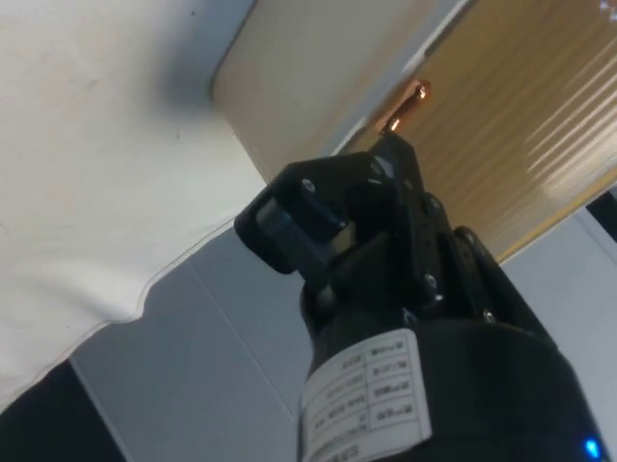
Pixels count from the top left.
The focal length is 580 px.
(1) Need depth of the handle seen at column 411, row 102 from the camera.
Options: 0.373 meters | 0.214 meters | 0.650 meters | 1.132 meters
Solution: 0.373 meters
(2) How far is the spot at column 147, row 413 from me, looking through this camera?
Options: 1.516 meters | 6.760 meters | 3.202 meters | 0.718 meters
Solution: 1.516 meters
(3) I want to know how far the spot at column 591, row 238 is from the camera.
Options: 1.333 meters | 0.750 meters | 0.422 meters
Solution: 1.333 meters
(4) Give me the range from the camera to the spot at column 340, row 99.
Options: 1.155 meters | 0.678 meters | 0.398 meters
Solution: 0.398 meters
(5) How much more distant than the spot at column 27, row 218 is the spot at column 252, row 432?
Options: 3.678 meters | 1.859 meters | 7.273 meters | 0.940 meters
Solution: 0.940 meters
